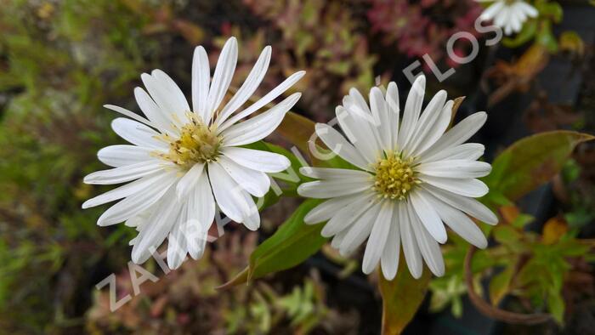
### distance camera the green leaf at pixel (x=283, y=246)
11 cm

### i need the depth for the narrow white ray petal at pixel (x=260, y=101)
10 cm

